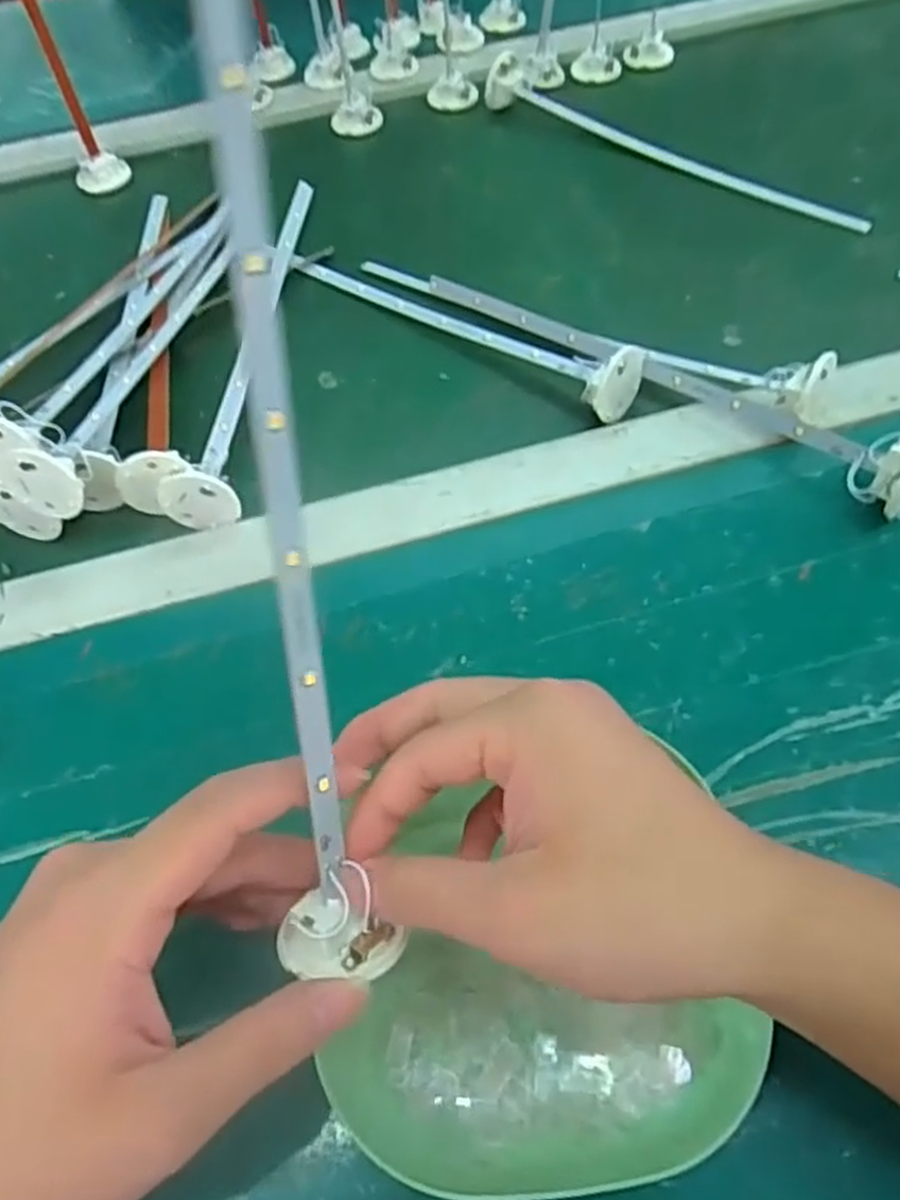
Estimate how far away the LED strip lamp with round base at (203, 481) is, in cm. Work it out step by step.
Edges: (313, 195), (166, 515)
Real size ≈ 20.6 cm
Size in pixels = sqrt((313 - 166)^2 + (515 - 195)^2) = 352 px
Focal length ≈ 800 px
Distance = focal length * real size / size in pixels = 800 * 20.6 / 352 = 46.8 cm
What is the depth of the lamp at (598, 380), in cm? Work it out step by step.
Edges: (299, 257), (622, 419)
Real size ≈ 20.8 cm
Size in pixels = sqrt((622 - 299)^2 + (419 - 257)^2) = 361 px
Distance = focal length * real size / size in pixels = 800 * 20.8 / 361 = 46.1 cm
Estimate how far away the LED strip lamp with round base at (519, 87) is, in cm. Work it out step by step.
Edges: (494, 63), (867, 235)
Real size ≈ 28.1 cm
Size in pixels = sqrt((867 - 494)^2 + (235 - 63)^2) = 411 px
Distance = focal length * real size / size in pixels = 800 * 28.1 / 411 = 54.7 cm
